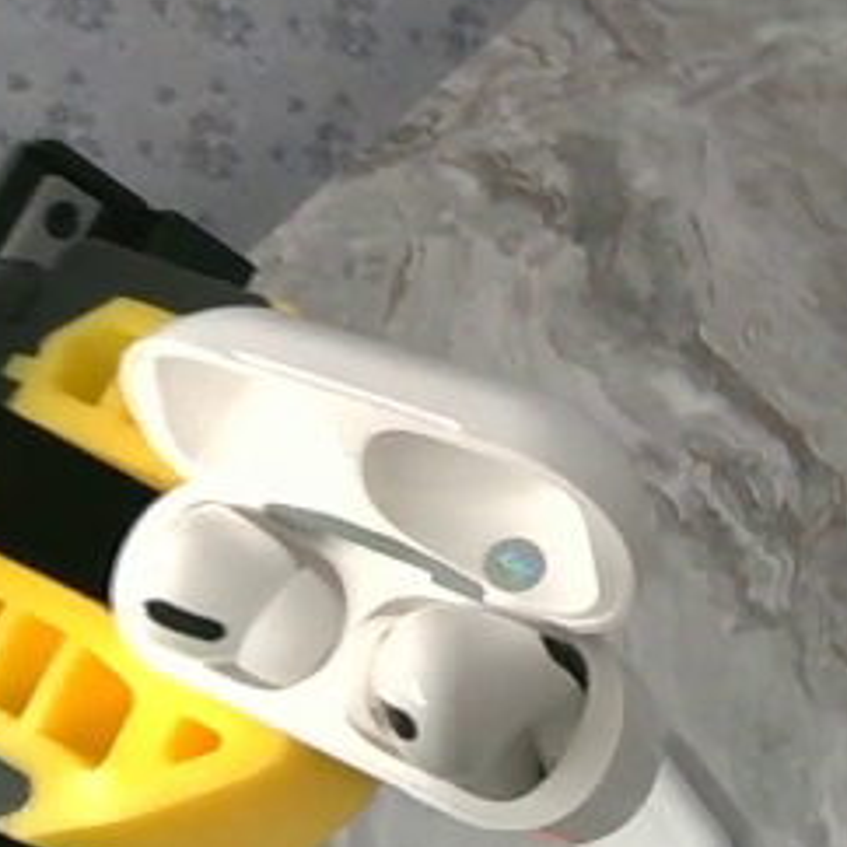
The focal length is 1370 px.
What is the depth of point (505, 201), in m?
0.72
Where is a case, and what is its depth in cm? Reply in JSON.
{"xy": [442, 484], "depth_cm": 13.0}
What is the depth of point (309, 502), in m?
0.14
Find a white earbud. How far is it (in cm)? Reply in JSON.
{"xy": [474, 694], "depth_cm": 12.6}
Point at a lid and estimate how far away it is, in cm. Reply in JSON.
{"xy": [379, 442], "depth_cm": 12.9}
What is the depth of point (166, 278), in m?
0.18
